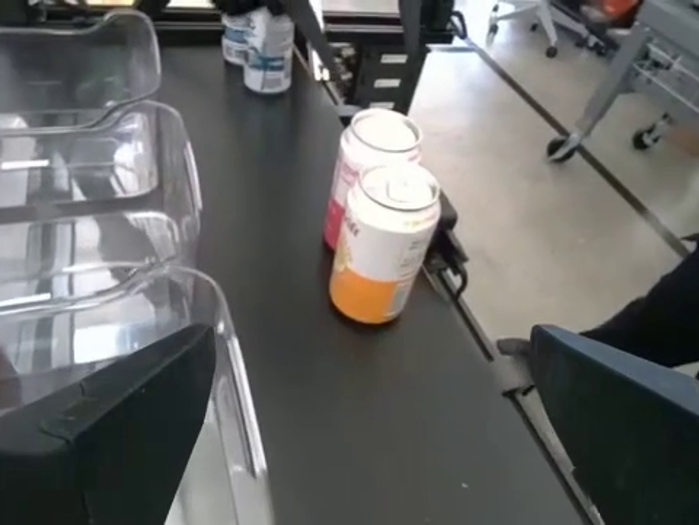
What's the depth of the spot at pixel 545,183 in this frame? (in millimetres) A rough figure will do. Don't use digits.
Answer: two thousand seventy-five millimetres
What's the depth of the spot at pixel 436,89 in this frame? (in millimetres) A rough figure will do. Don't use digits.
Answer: two thousand four hundred ninety-three millimetres
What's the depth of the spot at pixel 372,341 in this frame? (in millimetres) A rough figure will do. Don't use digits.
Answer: three hundred seventy-two millimetres
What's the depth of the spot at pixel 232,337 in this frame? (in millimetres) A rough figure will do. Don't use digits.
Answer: two hundred forty-two millimetres
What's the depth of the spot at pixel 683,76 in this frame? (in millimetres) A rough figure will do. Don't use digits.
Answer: one thousand eight hundred twenty-four millimetres
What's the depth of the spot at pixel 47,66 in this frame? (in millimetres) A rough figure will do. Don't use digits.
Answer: four hundred seventy-four millimetres
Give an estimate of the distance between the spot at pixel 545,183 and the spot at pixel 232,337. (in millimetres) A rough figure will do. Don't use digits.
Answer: two thousand eighty-two millimetres
